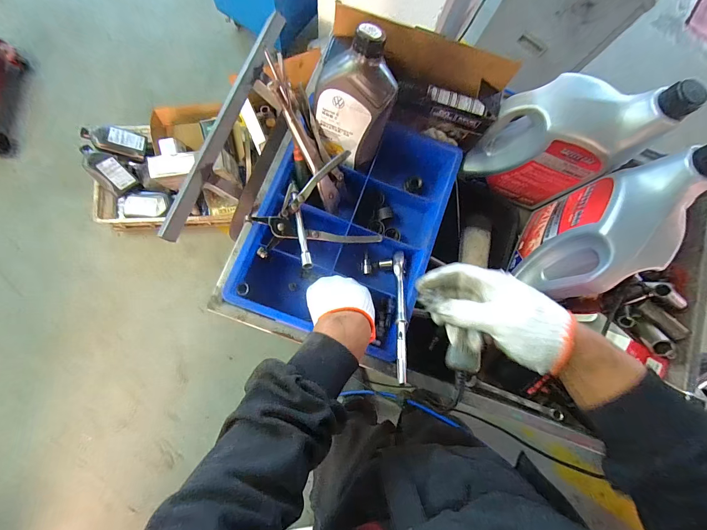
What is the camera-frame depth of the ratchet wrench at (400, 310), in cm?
47.7
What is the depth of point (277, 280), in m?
0.484
